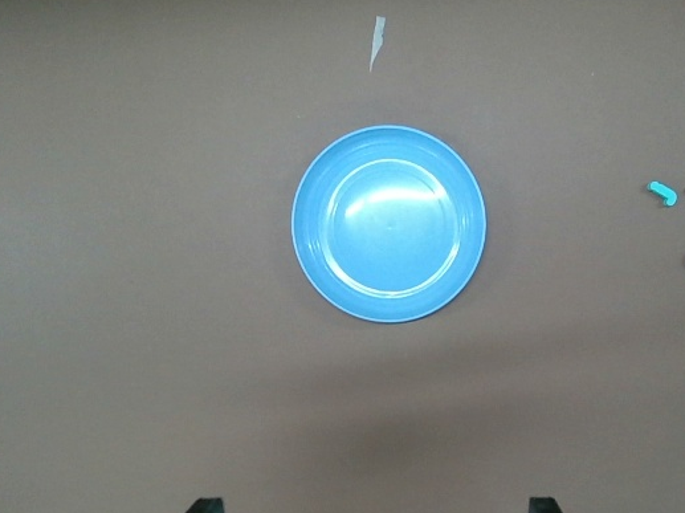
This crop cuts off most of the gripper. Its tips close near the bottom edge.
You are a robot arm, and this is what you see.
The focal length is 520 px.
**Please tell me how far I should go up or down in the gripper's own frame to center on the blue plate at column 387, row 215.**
up 5.2 inches

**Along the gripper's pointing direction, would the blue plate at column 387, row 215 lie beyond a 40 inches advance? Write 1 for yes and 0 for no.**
0

